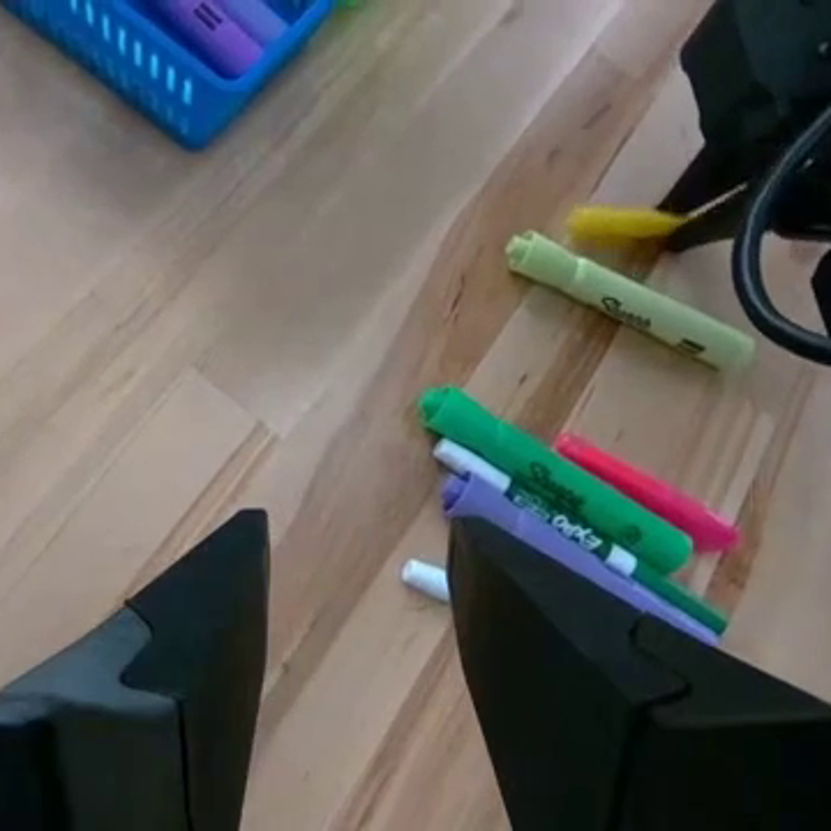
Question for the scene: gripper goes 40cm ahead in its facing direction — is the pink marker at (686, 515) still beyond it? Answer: Nope.
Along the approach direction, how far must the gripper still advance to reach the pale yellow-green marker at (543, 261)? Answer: Along where the gripper points, the separation between its tips and the pale yellow-green marker at (543, 261) is 22.6cm.
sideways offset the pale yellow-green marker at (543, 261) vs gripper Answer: The TCP must translate sideways to align with the pale yellow-green marker at (543, 261), by 9.0cm right.
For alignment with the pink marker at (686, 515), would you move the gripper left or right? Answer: To reach the pink marker at (686, 515), the hand has to go right.
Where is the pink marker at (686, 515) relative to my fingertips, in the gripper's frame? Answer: Measured from the fingertips in the gripper's frame, the pink marker at (686, 515) lies 14.6cm right, 8.5cm down and 17.8cm forward.
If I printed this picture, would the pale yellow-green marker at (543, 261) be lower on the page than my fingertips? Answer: Nope.
